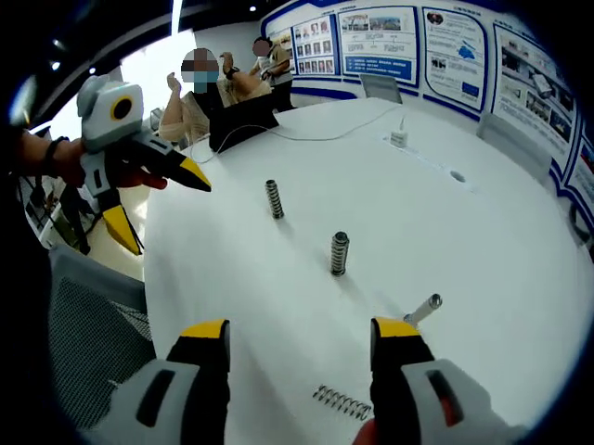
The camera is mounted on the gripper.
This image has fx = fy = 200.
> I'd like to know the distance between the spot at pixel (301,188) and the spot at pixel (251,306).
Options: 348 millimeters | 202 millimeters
202 millimeters
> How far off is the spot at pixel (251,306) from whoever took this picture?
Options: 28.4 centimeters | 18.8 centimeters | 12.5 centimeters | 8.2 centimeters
18.8 centimeters
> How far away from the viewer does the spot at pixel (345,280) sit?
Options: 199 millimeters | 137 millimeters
199 millimeters
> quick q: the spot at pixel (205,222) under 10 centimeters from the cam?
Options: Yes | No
No
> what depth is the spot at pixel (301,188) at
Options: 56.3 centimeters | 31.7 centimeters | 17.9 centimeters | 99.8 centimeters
31.7 centimeters
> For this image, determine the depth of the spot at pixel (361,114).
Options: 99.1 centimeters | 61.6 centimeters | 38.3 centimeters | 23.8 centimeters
61.6 centimeters
